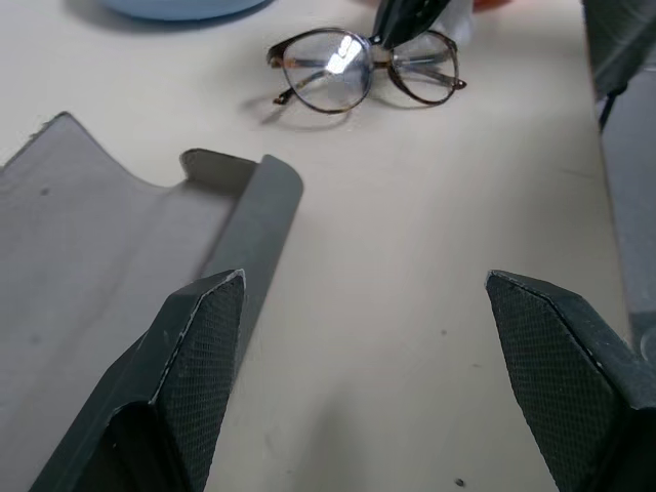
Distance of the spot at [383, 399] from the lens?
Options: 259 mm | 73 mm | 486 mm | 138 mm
138 mm
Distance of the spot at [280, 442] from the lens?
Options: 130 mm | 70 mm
130 mm
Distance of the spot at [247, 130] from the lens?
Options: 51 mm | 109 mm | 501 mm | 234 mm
234 mm
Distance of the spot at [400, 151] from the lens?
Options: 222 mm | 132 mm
222 mm
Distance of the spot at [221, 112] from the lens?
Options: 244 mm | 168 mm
244 mm
